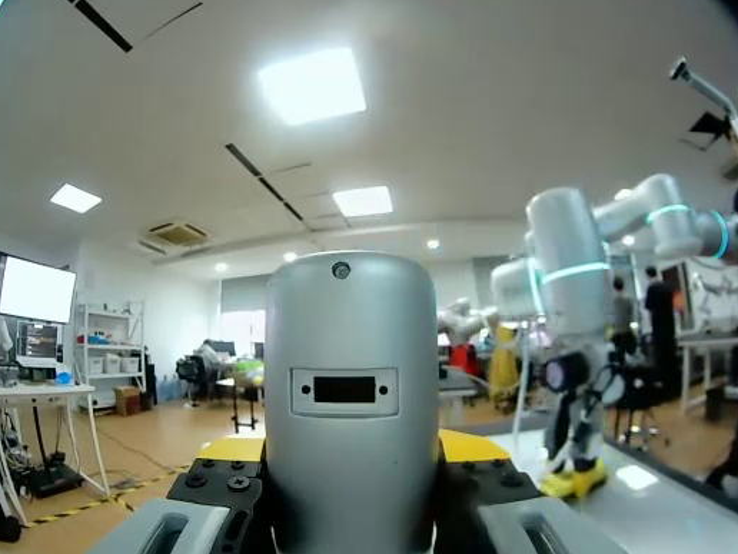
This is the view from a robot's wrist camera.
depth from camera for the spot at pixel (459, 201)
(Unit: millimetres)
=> 3524 millimetres, roughly.
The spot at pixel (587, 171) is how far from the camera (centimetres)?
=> Close to 256.6 centimetres.
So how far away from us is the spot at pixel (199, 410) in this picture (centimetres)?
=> Looks like 377.3 centimetres.
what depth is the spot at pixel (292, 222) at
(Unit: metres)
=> 3.930 metres from the camera.
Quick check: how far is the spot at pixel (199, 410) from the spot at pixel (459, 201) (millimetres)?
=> The distance is about 4722 millimetres.
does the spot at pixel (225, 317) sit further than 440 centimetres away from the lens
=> yes
